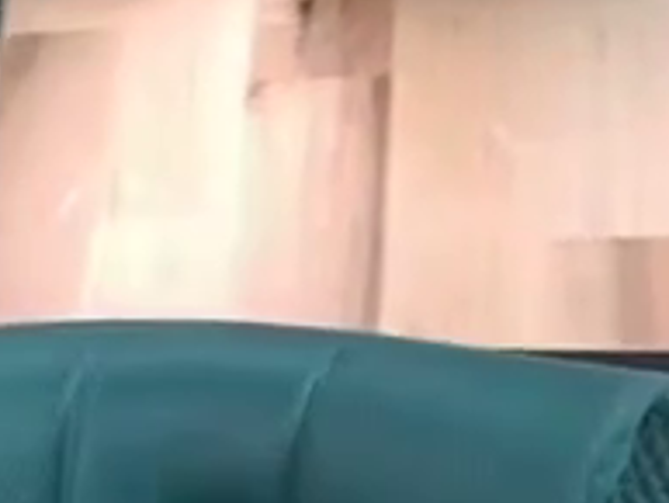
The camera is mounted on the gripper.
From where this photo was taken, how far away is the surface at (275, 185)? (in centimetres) 29 cm.
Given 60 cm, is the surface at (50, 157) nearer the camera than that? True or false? True.
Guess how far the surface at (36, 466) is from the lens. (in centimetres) 11 cm.
